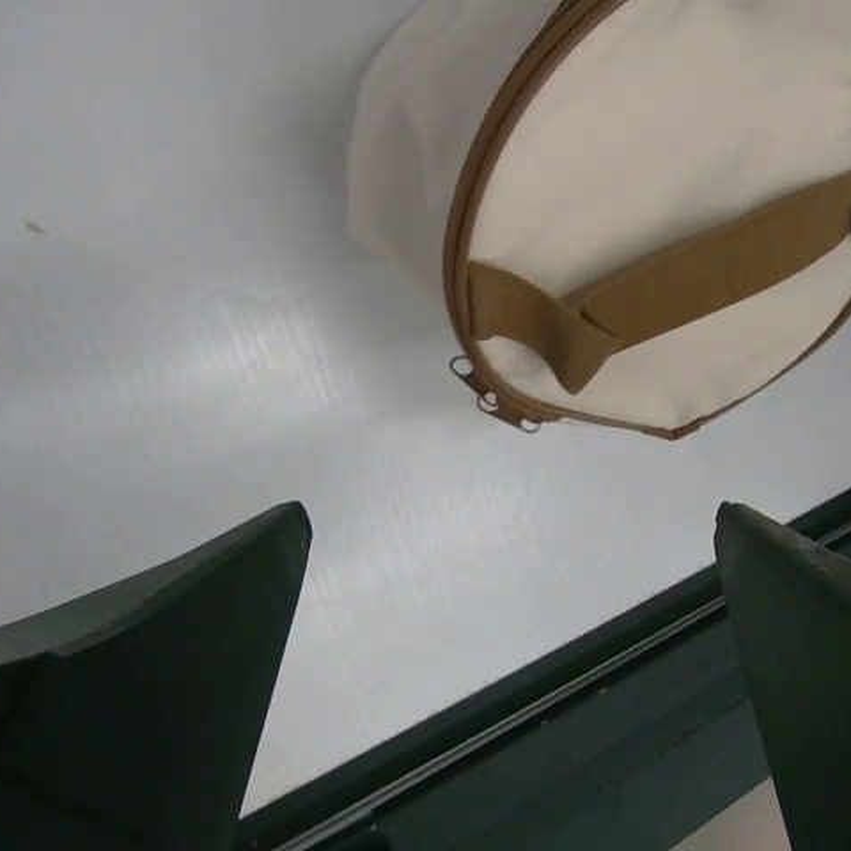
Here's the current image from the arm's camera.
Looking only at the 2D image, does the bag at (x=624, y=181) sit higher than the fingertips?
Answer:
Yes.
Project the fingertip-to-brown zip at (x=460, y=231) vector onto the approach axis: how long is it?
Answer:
8.5 centimetres.
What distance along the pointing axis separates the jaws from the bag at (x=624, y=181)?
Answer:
10.7 centimetres.
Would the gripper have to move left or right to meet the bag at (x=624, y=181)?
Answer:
Right.
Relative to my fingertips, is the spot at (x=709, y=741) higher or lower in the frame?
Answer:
Lower.
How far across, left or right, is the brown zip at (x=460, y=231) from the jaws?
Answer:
Left 1.0 centimetres.
